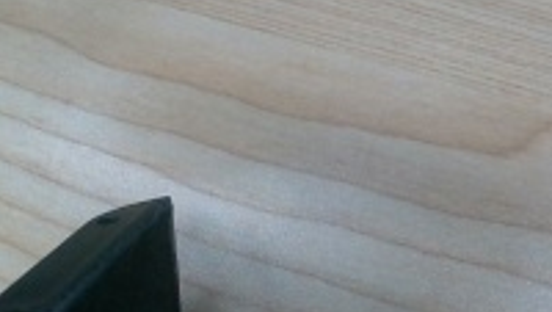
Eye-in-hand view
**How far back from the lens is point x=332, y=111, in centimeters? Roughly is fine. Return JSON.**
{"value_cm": 12}

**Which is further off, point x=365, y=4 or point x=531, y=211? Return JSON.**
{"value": "point x=365, y=4"}

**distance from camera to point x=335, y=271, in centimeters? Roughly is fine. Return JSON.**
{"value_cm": 10}

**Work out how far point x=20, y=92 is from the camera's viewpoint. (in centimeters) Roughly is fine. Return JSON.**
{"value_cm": 13}

